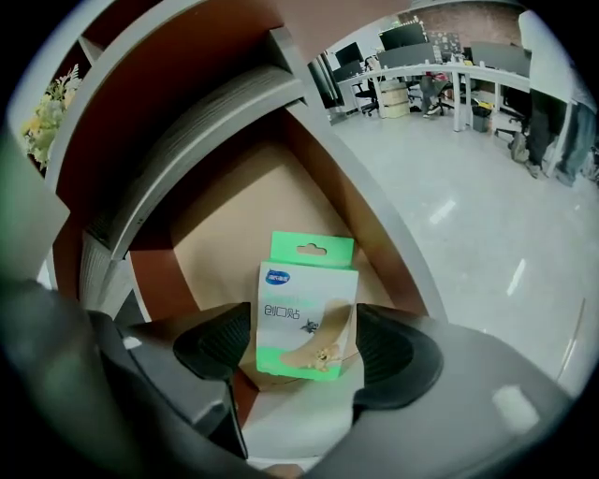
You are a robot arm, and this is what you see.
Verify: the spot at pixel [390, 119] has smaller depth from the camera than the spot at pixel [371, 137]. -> no
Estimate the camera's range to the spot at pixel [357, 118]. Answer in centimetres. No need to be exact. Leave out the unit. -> 215
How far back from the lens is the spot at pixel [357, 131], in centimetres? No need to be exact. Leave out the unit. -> 164
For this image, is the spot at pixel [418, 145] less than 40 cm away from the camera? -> no
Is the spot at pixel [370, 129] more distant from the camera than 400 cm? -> no
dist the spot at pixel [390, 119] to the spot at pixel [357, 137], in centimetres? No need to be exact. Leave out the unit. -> 88
